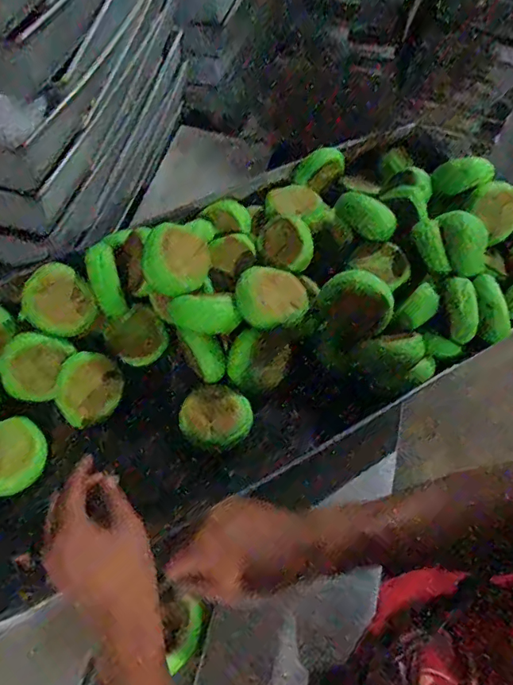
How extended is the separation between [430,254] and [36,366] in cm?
49.4

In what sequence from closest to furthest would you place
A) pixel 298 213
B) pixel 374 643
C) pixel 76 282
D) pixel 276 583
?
pixel 374 643 → pixel 276 583 → pixel 76 282 → pixel 298 213

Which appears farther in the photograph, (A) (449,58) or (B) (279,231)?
(B) (279,231)

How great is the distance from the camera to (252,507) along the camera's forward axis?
0.563 meters

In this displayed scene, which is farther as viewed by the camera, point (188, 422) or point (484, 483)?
point (188, 422)

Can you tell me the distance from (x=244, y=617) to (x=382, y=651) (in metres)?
0.140

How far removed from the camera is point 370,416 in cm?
57.8

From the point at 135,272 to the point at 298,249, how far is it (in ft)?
0.692

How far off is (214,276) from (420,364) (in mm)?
278

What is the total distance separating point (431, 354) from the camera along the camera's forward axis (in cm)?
57.8

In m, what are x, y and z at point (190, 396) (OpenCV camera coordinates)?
(-0.078, 0.063, 0.577)

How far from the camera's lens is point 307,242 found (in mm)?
639

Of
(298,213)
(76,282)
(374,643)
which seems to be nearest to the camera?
(374,643)

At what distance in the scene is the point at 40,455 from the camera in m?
0.560

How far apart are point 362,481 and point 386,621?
0.145m

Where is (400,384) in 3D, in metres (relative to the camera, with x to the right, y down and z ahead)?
(0.169, 0.049, 0.574)

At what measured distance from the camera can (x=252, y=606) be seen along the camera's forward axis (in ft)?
1.698

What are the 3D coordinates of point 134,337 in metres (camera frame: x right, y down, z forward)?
(-0.149, -0.006, 0.597)

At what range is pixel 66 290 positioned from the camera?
0.584 m

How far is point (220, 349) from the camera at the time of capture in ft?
1.912

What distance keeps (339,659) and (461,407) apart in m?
0.296

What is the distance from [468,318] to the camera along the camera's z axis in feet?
1.909
